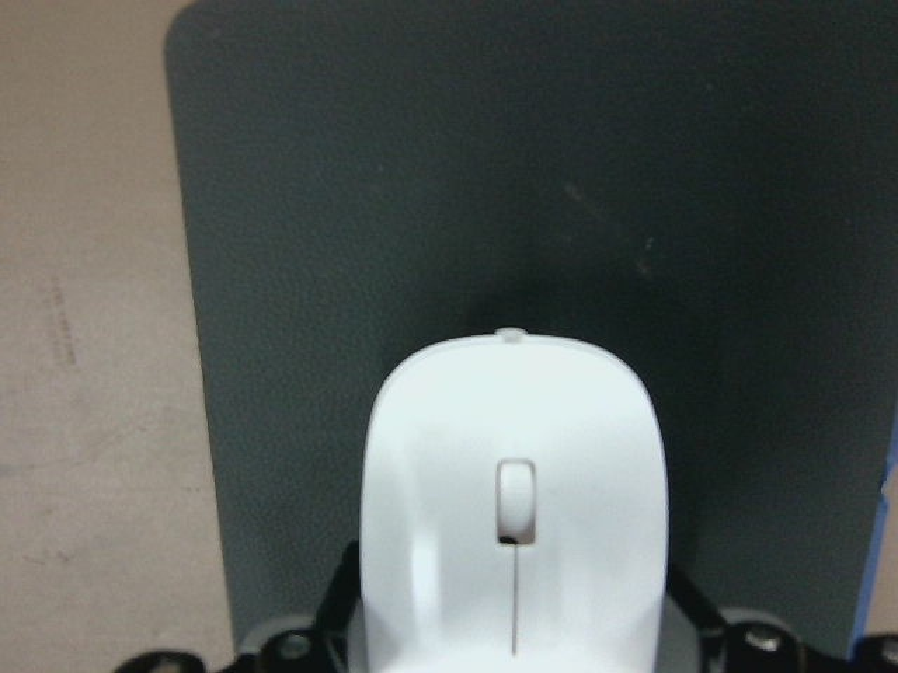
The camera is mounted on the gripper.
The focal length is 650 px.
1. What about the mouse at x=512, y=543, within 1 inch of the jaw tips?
No
